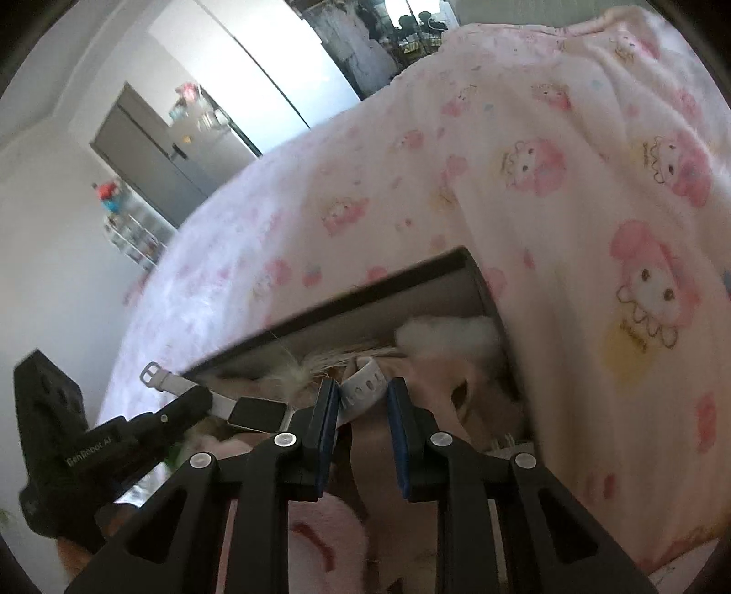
- The point at <169, 150> — depth (inches)?
- 71.7 in.
- please estimate depth for the point at <183, 522>
In inches, please.
- 1.6 in.
- More than 9 in between the camera and the point at <408, 301>? Write 1 for yes and 0 for no.
- 0
- Estimate how far from the lens the point at <561, 173> is. In inches, please.
- 6.6 in.
- Is the point at <293, 437> nearer the camera than the point at <595, 389>, or is it the reverse?
- The point at <293, 437>.
